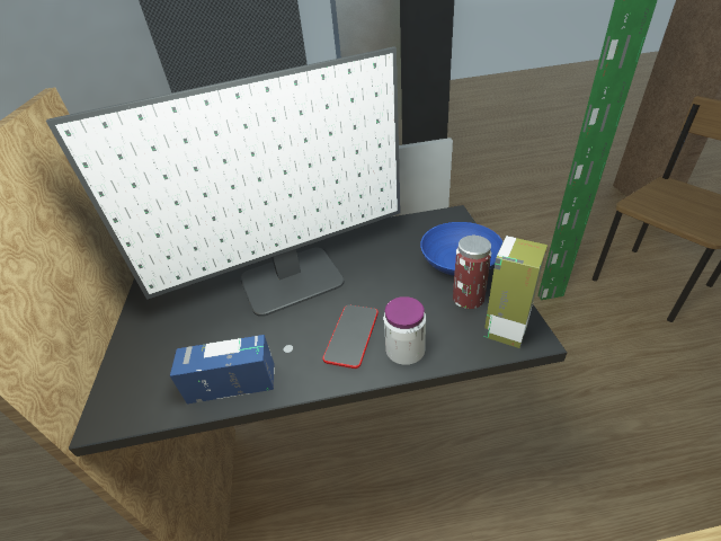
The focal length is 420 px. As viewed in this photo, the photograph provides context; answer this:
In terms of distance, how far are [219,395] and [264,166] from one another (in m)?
0.436

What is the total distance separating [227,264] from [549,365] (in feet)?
5.008

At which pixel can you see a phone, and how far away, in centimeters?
(350, 337), 84.0 centimeters

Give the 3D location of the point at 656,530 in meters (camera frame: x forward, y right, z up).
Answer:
(1.337, 0.945, -0.830)

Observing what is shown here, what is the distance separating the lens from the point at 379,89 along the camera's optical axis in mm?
825

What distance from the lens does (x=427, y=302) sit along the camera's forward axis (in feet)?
2.984

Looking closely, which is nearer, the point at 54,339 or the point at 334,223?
the point at 54,339

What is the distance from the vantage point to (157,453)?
102.3 centimetres

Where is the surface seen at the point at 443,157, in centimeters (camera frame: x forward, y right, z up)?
(125.6, 24.9, 34.0)

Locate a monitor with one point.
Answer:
(243, 175)

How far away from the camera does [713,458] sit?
1.490 metres

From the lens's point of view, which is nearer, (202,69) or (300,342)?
(300,342)

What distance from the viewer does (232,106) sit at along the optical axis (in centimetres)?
72.4

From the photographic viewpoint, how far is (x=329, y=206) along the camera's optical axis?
92.7 centimetres

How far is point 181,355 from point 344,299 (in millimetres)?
354

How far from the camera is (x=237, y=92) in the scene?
715 mm

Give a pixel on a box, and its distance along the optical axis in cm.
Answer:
(223, 369), 71.4 cm

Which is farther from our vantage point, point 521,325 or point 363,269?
point 363,269

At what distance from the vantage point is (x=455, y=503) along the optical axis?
1.446 metres

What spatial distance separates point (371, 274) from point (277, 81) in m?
0.463
